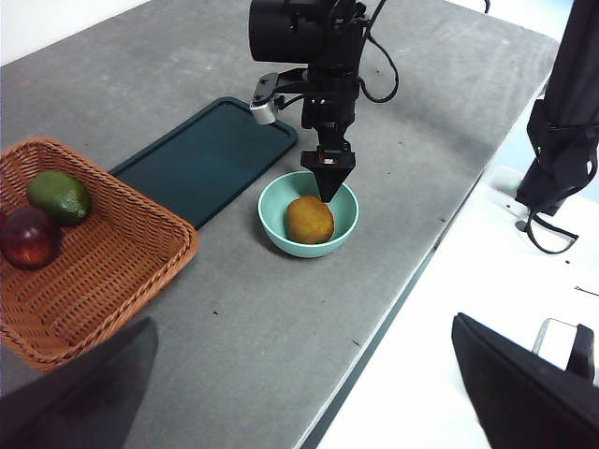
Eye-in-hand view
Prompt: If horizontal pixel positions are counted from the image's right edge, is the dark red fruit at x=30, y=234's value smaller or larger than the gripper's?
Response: larger

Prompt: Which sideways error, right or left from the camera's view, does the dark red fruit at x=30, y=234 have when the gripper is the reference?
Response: left

